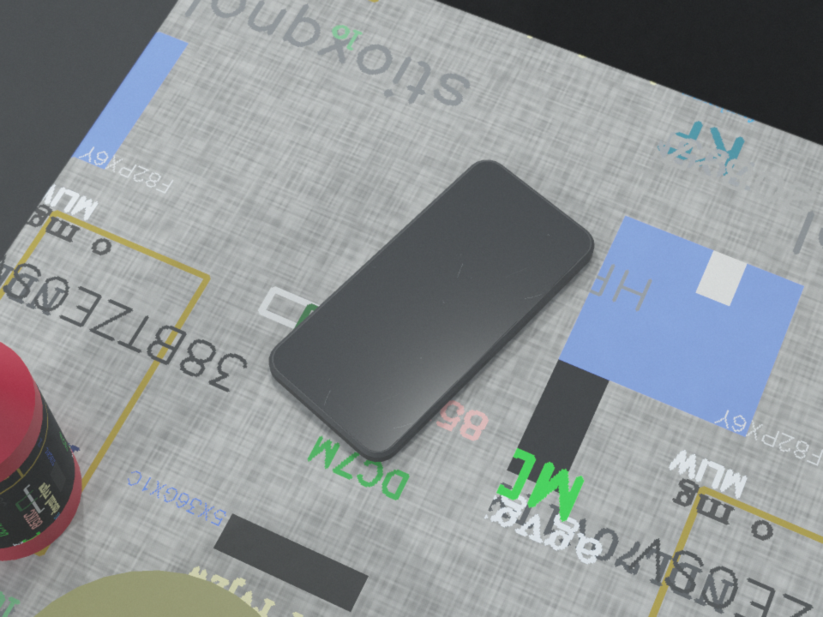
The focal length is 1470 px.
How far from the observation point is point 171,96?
0.674 metres

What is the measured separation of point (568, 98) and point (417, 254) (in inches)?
4.41

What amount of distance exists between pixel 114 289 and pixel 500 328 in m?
0.166

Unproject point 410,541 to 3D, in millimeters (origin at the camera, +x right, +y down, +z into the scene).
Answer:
(-1, 92, 578)

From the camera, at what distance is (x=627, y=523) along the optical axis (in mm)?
582

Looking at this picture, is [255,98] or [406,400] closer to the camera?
[406,400]

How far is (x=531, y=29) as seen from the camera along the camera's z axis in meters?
1.109

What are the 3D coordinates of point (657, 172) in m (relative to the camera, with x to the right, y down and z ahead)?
(0.110, -0.061, 0.657)

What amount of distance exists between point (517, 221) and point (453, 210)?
2.8 centimetres

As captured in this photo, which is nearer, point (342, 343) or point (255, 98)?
point (342, 343)

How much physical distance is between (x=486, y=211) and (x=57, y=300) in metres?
0.188

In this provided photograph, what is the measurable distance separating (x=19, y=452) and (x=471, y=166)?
243mm

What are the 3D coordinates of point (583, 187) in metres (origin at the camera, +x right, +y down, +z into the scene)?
(0.076, -0.054, 0.653)

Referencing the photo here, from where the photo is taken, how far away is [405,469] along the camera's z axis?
1.941 feet

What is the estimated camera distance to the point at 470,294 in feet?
2.030

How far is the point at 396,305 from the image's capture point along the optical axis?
0.616 meters

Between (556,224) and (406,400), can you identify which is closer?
(406,400)

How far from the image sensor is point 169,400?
0.604m

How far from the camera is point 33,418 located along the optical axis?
509mm

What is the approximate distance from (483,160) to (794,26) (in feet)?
1.381

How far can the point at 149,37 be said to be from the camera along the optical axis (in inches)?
69.31
